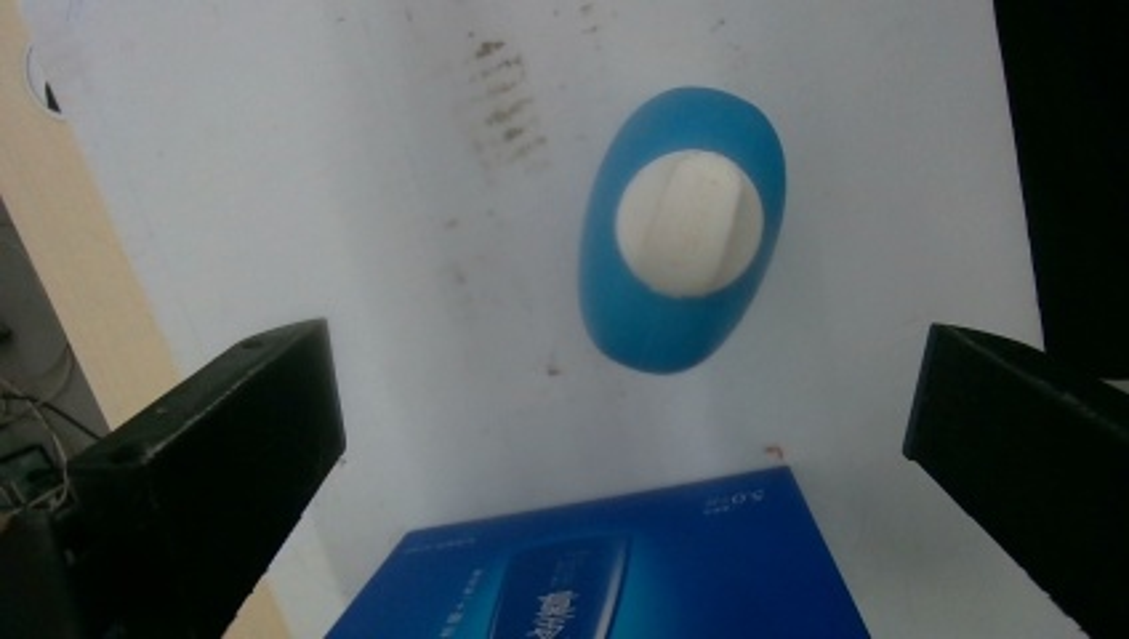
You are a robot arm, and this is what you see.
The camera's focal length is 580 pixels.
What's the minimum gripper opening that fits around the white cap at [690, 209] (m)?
It measures about 0.03 meters.
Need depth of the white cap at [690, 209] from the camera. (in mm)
Maybe 126 millimeters.
